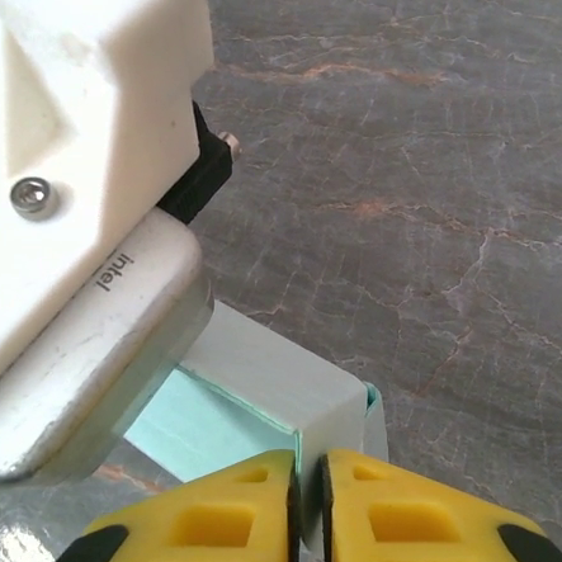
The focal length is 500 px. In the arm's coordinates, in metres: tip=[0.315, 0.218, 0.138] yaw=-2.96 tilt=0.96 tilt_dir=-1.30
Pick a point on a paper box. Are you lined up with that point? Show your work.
Paper box: at (268, 365)
Where the gripper would land if lowered vertically: (312, 471)
Error right in the picture: about -0.009 m
Error up in the picture: about 0.022 m
Picture right, in the arm's axes = (cos(yaw), sin(yaw)) = (cos(-2.96), sin(-2.96)) = (-0.984, -0.181)
Picture up, in the arm's axes = (-sin(yaw), cos(yaw)) = (0.181, -0.984)
Move = error right * picture right + error up * picture up = -0.009 * (-0.984, -0.181) + 0.022 * (0.181, -0.984) = (0.013, -0.020) m
Target = tip + move = (0.315, 0.218) + (0.013, -0.020) = (0.328, 0.198) m
Distance to move = sqrt(0.013^2 + (-0.020)^2) = 0.024 m
Lined up (within 0.02 m)? 0.024 >= 0.02, so no
